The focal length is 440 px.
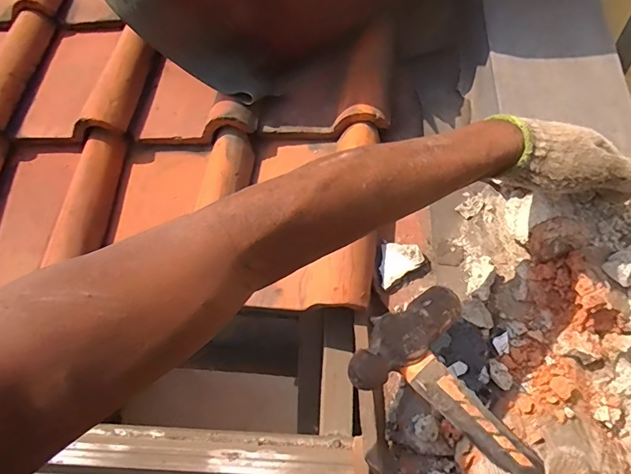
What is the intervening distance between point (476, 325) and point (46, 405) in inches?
16.05

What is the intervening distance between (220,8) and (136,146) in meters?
0.227

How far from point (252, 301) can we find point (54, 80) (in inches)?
19.57

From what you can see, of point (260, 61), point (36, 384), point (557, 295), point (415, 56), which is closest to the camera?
point (36, 384)

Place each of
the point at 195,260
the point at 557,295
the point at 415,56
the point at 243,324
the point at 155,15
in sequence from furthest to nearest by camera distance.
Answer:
the point at 243,324
the point at 415,56
the point at 155,15
the point at 557,295
the point at 195,260

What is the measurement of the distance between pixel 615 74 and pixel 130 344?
0.578m

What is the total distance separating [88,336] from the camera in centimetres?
20.9

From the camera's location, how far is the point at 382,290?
0.528 meters

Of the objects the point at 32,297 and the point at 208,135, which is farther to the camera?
the point at 208,135

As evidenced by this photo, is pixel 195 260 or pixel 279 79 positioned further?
pixel 279 79

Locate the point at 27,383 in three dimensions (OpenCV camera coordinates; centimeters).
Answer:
(-12.6, 6.4, 19.1)

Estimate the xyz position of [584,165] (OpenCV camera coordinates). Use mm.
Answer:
(217, -58, 354)

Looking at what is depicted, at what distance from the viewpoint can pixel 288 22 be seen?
1.762ft

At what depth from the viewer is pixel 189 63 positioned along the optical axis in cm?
59.2

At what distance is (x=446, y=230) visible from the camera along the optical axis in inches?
21.14

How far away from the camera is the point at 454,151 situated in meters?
0.337

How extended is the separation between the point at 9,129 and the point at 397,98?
0.566 m

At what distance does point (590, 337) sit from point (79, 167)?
0.677m

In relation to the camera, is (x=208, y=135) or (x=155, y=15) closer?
(x=155, y=15)

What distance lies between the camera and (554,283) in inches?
18.64

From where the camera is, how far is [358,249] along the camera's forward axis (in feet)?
1.648

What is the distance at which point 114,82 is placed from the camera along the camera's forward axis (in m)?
0.667

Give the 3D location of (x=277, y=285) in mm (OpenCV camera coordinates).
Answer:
(-46, 59, 534)
